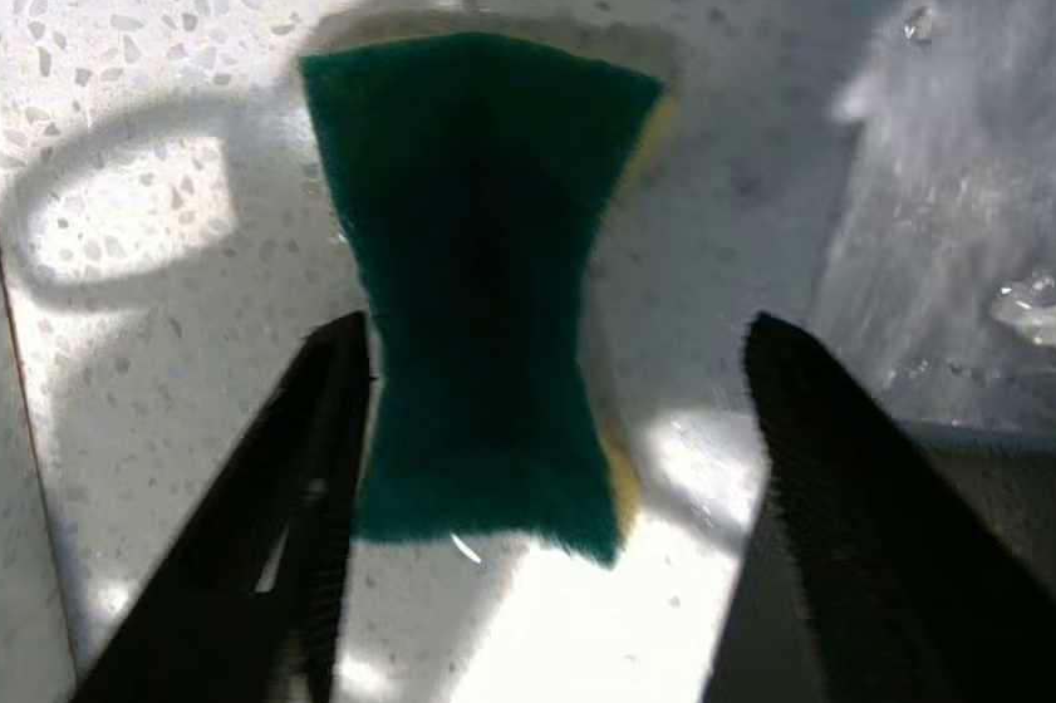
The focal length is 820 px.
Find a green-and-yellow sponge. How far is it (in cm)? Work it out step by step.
Position in the image: (477, 280)
Opposite edges: (437, 539), (485, 33)
Size in the image = sqrt((485 - 437)^2 + (539 - 33)^2) = 508 px
Physical size ≈ 9.2 cm
Distance from the camera = focal length * physical size / size in the image = 820 * 9.2 / 508 = 14.9 cm
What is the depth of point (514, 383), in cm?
14.9
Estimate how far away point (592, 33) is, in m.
0.134
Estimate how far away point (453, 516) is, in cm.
16.0
